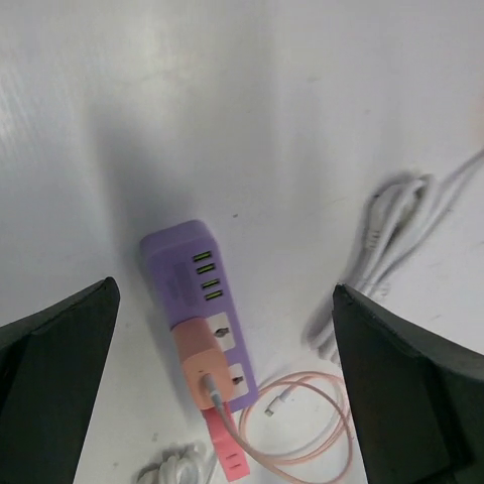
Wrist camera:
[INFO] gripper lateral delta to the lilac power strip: 32mm to the left
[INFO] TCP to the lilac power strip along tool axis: 74mm
